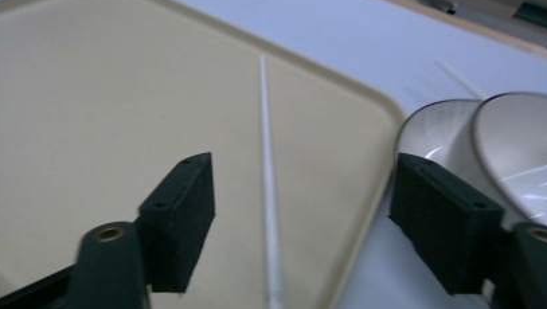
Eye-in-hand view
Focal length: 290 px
Q1. Say whether the chopstick @ (269, 195) sits closer to the lens than the spot at (479, 27) does.
A1. Yes

Q2. Say whether the spot at (219, 245) sits closer to the lens than the spot at (218, 135) does.
A2. Yes

Q3. Say whether the spot at (465, 42) sits closer to the lens than the spot at (74, 85) does.
A3. No

Q4. Say whether the spot at (194, 255) sits closer to the lens than the spot at (442, 58) does.
A4. Yes

